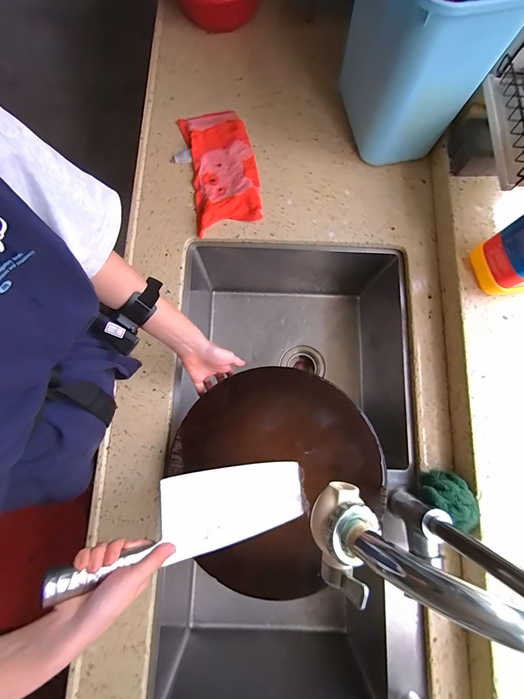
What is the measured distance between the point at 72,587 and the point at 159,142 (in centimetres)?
74.1

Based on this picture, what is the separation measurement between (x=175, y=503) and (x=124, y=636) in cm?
27.3

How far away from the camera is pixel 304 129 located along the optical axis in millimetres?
653

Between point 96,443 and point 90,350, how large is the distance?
143mm

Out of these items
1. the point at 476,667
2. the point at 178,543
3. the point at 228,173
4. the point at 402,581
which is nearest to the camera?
the point at 402,581

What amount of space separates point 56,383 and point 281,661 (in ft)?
2.188

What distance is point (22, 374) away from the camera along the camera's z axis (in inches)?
10.69

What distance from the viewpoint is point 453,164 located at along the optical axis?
0.568 m

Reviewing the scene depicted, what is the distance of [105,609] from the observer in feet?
0.974

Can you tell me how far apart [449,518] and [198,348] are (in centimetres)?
41.9

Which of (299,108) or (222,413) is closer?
(222,413)

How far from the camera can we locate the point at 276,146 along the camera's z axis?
2.119 ft

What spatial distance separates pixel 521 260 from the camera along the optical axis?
440 millimetres

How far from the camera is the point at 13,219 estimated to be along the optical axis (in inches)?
9.04

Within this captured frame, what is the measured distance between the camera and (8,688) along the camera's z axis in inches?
10.11

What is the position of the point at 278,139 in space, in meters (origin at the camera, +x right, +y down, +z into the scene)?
(0.034, -0.436, 0.650)

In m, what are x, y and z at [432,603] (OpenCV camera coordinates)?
(0.108, 0.161, 0.198)

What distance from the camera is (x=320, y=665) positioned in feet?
1.904

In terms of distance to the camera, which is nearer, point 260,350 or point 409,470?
point 409,470

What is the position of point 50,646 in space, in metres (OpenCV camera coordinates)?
(-0.188, 0.264, 0.277)

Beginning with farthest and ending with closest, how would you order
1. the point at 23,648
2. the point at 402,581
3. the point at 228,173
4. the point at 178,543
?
the point at 228,173 > the point at 178,543 > the point at 23,648 > the point at 402,581

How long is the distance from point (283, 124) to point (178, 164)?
0.787 feet

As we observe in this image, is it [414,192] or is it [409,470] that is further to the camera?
[414,192]
